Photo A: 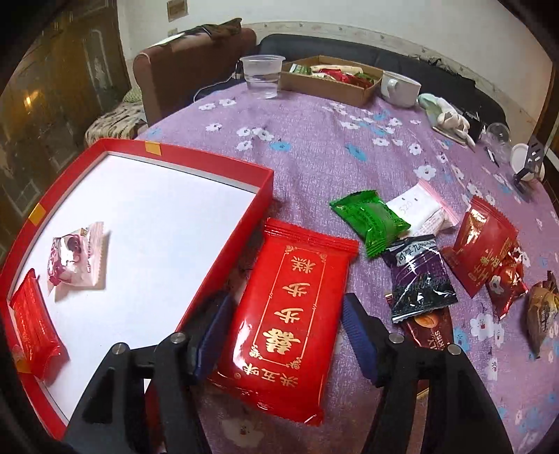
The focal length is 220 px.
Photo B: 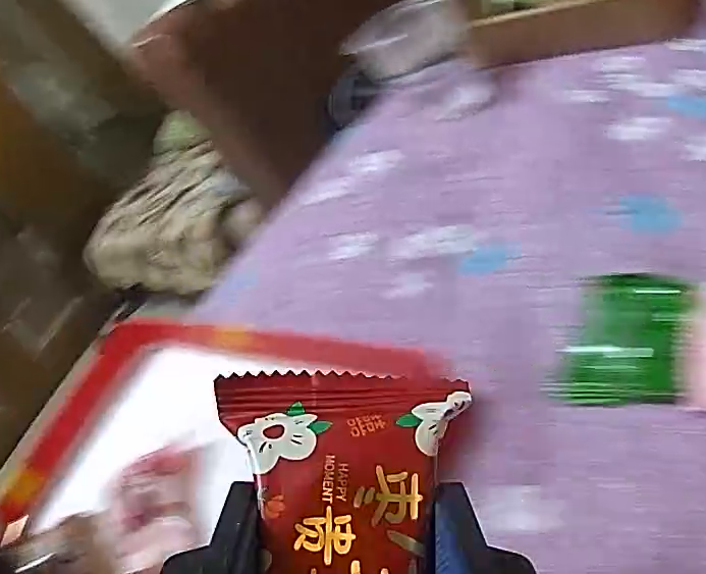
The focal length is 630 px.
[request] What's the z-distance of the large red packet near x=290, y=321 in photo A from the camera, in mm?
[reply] 103
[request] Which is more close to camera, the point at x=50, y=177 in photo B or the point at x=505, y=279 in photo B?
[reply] point at x=505, y=279 in photo B
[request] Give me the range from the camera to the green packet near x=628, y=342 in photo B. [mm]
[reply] 199
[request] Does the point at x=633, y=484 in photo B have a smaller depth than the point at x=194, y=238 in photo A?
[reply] No
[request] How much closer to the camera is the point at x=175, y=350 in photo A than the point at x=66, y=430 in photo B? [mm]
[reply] 312
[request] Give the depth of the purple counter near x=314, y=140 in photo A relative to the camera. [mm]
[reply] 221
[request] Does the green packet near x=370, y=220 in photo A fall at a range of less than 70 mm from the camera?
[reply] No
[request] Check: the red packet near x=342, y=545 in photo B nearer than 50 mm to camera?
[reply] No
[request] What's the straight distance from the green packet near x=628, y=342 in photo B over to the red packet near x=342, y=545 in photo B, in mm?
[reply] 136
